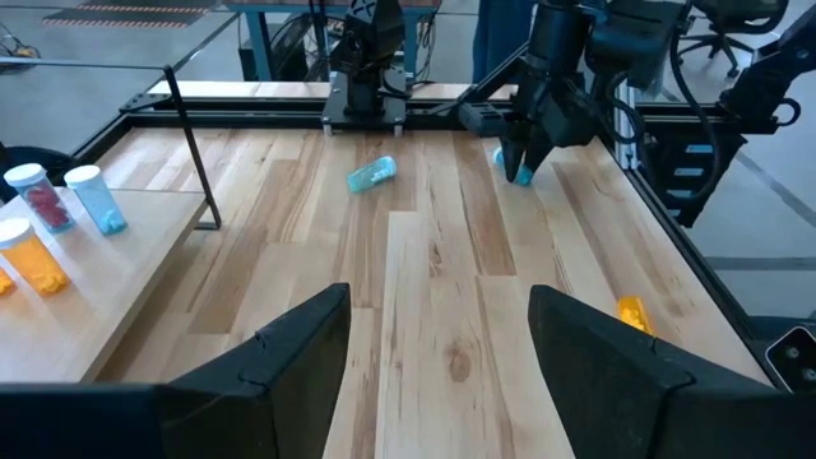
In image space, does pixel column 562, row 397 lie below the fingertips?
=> yep
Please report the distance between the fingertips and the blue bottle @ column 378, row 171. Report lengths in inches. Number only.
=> 16.7
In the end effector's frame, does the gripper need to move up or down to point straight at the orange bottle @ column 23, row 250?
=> down
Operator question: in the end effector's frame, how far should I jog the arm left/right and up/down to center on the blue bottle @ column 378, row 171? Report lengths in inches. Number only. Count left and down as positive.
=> [2.1, 2.0]
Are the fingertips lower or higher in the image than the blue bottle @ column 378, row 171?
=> lower
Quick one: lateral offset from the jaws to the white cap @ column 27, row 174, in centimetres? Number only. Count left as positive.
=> 34.1
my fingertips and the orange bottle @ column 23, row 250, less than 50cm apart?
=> yep
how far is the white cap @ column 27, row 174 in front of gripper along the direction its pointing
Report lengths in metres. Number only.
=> 0.250
